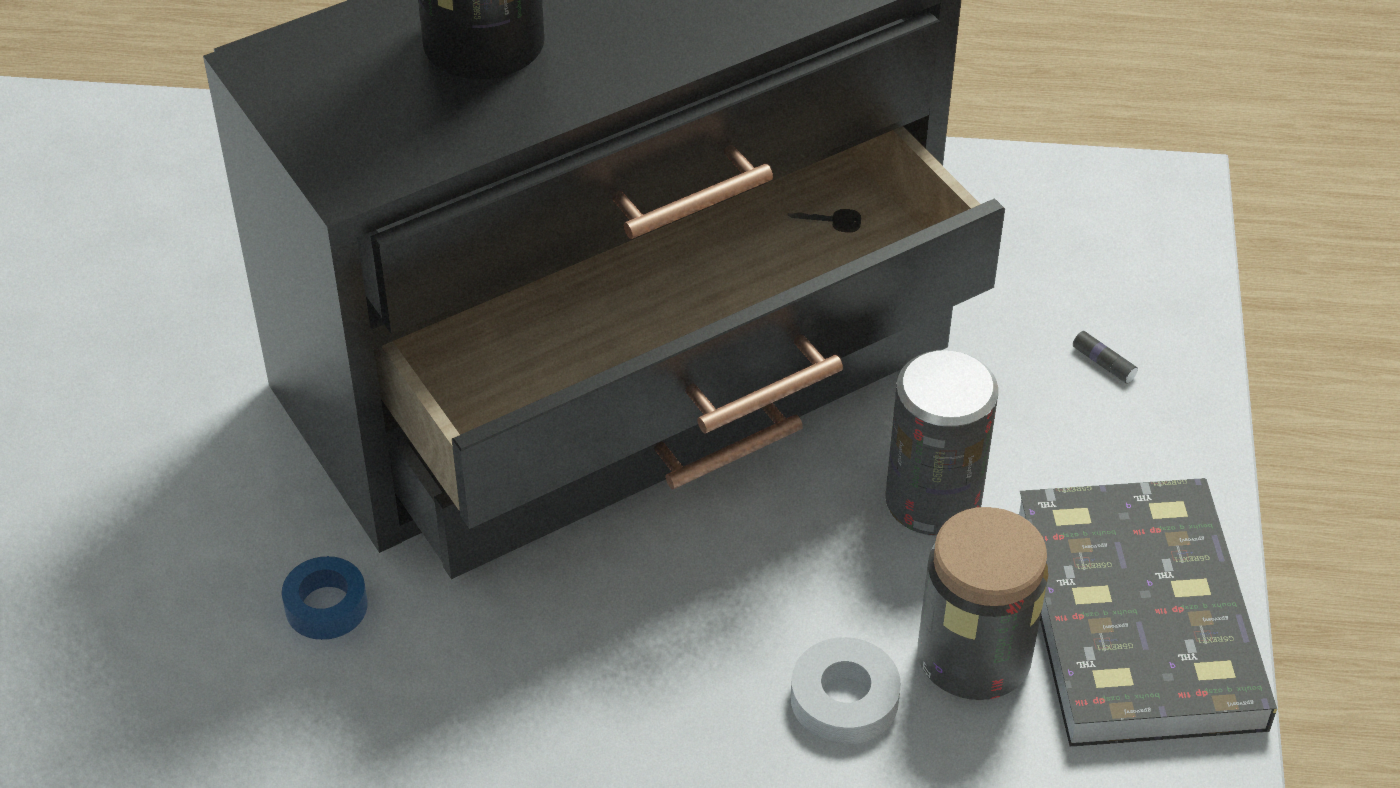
Operator: How far do you reckon the key located at <838, 219> is from the point at <389, 453>? [meters] Digits only.
Robot: 0.35
Operator: What distance is there between the can located at <940, 439> and the jar located at <982, 603>? [meters] Digits only.
Robot: 0.13
Operator: Could you estimate how far the can located at <940, 439> is from the camera? [meters] Digits only.
Robot: 1.49
Operator: The point at <1070, 562> and the battery located at <1105, 357>: distance? [meters] Digits only.
Robot: 0.20
Operator: Is the jar located at <982, 603> nearer to the point the photo was taken from than the battery located at <1105, 357>?
Robot: Yes
